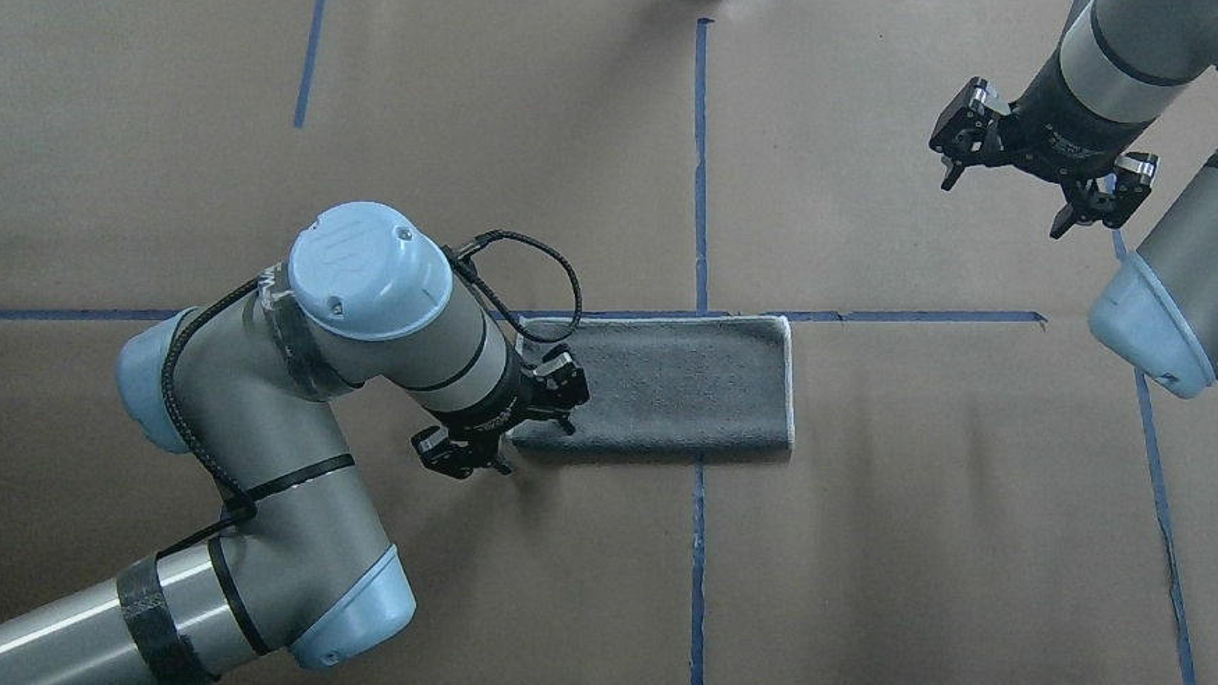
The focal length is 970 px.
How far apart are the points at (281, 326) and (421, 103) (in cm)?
51.8
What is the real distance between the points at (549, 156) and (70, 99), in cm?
48.7
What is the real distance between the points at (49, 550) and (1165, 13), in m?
0.907
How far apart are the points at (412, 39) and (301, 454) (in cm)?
62.8
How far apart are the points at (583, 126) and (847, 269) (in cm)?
30.4
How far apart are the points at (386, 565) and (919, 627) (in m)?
0.430
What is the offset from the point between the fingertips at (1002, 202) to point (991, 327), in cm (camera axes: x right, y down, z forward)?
3.1, 8.2, 14.2
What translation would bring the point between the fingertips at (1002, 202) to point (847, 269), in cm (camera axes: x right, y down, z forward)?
-10.0, 2.5, 16.1
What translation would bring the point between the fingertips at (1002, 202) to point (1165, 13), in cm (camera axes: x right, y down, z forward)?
0.8, -3.5, -26.0
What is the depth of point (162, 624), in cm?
52.4
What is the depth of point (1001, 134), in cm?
67.5
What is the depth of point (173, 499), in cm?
82.8
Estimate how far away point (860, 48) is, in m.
1.016
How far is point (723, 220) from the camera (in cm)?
93.5
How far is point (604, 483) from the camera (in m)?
0.842
